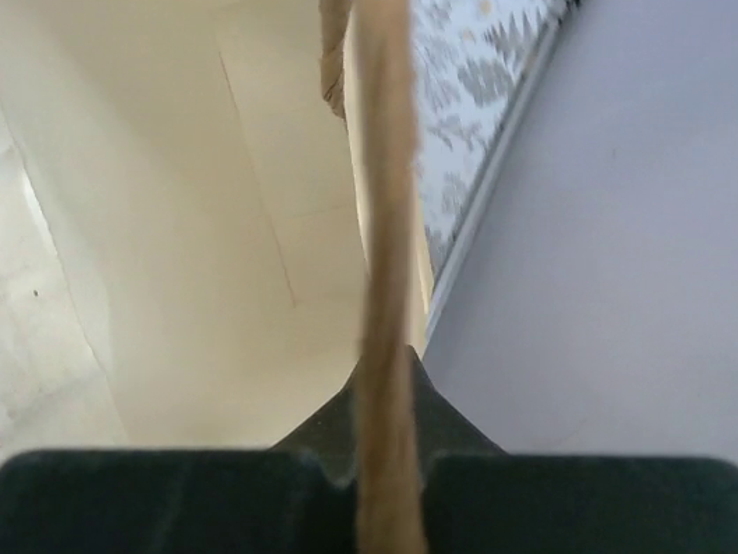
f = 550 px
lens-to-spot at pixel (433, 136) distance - 21.9 in
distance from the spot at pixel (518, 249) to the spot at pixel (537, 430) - 7.5 in
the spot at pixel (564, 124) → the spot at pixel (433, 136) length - 5.3 in
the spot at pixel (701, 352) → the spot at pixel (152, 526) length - 13.1 in
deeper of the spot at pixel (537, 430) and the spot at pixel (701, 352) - the spot at pixel (537, 430)
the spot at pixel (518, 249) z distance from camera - 20.3 in
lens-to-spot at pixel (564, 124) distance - 21.6 in
